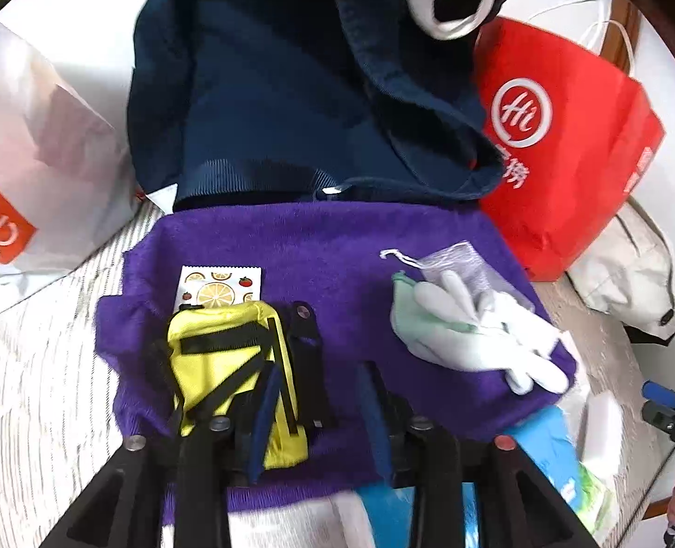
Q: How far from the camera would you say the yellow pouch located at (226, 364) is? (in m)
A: 0.156 m, roughly.
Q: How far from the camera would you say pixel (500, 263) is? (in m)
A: 0.261 m, roughly.
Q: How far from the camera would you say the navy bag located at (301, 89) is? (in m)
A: 0.235 m, roughly.
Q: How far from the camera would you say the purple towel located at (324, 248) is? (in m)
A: 0.247 m, roughly.
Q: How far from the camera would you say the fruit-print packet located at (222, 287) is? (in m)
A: 0.202 m, roughly.
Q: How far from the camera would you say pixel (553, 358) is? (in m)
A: 0.194 m, roughly.
